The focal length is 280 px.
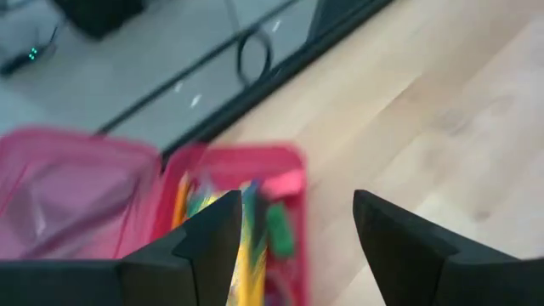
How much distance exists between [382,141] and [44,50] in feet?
8.364

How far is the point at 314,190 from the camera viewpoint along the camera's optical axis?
27.7cm

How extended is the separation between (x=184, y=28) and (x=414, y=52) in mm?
1873

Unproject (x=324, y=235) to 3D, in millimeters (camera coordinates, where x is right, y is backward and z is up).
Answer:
(47, -255, -74)

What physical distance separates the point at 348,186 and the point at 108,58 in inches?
81.69

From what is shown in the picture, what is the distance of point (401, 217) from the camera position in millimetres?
80

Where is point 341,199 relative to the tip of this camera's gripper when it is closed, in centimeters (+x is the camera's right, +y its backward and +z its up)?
(5.6, -15.9, -2.4)

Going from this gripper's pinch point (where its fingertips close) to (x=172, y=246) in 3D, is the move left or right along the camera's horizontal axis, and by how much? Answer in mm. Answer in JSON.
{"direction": "left", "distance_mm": 34}

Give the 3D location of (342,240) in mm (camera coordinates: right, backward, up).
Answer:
(62, -250, -78)

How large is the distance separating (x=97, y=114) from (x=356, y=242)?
1.780 metres

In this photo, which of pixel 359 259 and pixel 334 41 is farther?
pixel 334 41

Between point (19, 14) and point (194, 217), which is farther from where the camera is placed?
point (19, 14)

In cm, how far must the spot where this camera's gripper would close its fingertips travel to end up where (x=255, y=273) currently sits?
11.8

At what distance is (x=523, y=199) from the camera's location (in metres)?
0.246

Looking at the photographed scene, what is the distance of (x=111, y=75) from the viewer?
1.742m

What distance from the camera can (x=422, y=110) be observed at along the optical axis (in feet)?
1.002

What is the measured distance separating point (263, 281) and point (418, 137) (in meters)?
0.214

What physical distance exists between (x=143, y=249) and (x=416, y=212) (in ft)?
0.824

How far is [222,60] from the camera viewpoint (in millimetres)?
1660

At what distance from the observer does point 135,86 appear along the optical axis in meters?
1.666

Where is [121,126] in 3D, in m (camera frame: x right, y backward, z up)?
(-0.840, -1.512, 0.162)

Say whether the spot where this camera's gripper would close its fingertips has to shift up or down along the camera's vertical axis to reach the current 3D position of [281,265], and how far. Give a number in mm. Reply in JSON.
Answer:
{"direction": "down", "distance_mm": 74}

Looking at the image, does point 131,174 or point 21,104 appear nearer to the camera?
point 131,174

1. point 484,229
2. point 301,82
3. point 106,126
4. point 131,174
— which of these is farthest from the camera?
point 106,126

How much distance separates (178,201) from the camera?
269mm

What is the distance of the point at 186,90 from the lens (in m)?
1.581

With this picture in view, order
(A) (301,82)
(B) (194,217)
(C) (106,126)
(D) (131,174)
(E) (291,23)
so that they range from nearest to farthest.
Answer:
(B) (194,217) → (D) (131,174) → (A) (301,82) → (C) (106,126) → (E) (291,23)
